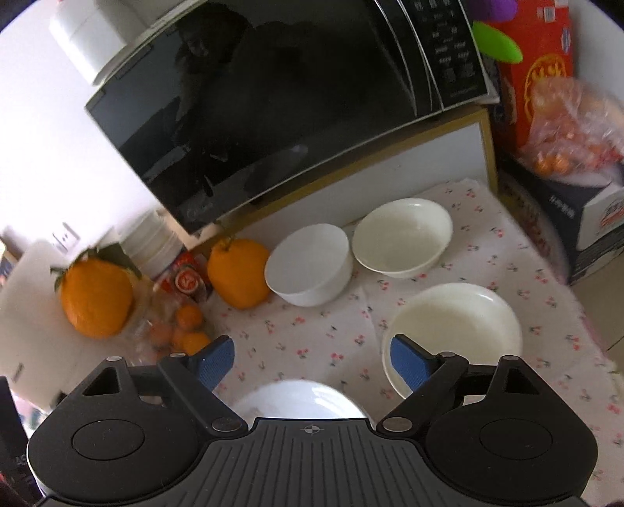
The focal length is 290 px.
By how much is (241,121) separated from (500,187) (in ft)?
1.995

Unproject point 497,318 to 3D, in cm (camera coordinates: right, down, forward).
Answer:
(15.2, 4.0, 20.4)

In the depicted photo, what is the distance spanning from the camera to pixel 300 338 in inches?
13.11

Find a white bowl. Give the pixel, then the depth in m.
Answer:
(309, 265), 0.366 m

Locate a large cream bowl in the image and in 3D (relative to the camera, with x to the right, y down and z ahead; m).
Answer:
(454, 327), at (0.132, 0.054, 0.246)

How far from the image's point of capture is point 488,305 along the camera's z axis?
21.2 cm

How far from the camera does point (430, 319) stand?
0.248m

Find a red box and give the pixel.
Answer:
(538, 66)

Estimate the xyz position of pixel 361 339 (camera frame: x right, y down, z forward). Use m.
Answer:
(0.050, 0.072, 0.296)

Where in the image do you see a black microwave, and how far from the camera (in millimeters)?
[293, 101], 281 millimeters

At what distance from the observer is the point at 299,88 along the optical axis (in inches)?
10.68

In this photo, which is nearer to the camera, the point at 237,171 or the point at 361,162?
the point at 237,171

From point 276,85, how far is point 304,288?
0.235 metres

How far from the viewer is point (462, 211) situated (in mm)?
335

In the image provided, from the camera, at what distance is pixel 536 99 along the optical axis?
1.133 feet

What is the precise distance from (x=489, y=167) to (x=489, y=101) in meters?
0.111

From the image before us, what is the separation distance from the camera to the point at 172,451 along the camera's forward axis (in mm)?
45

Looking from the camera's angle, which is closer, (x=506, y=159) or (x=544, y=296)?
(x=544, y=296)

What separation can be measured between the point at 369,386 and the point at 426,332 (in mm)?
73

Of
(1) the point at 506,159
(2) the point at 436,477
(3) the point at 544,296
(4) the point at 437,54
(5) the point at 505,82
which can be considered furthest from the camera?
(1) the point at 506,159

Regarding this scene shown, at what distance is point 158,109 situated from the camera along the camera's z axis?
0.848ft
